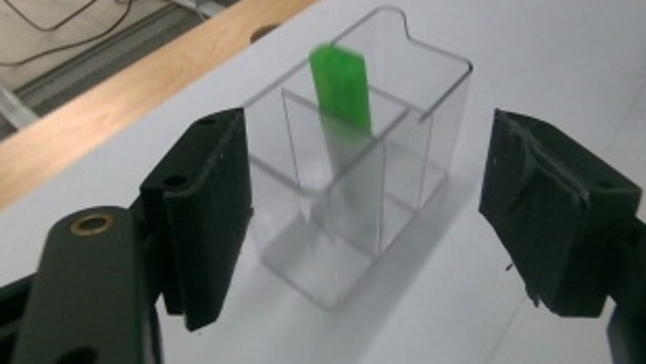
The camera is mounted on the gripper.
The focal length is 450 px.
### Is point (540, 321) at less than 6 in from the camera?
nope

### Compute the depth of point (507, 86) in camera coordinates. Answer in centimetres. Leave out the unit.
35.7

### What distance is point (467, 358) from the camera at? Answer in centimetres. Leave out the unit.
22.2

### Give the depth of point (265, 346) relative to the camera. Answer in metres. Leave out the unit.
0.234

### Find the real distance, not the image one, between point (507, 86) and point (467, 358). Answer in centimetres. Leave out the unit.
22.6

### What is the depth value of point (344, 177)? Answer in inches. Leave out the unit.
6.9

